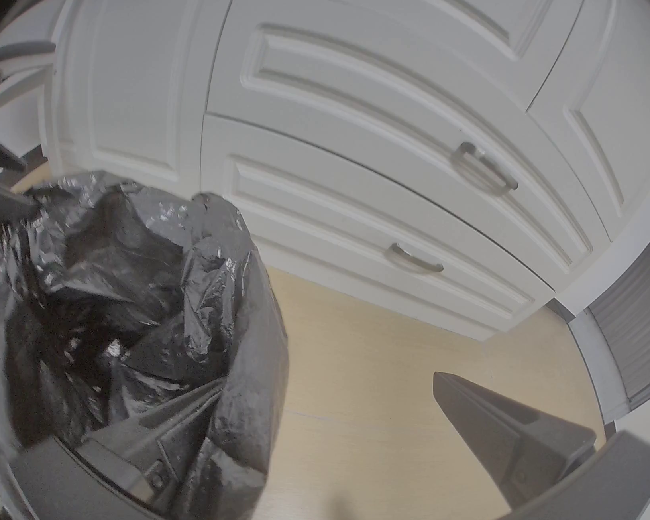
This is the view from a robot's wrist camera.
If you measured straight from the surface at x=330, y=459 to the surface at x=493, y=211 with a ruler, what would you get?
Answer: 45.1 centimeters.
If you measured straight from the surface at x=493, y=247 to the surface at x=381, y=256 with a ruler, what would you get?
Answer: 20.6 centimeters.
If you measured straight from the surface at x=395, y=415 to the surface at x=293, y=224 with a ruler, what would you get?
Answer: 38.1 centimeters.
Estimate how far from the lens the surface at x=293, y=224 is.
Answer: 35.1 centimeters.
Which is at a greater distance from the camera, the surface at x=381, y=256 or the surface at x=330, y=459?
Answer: The surface at x=381, y=256.
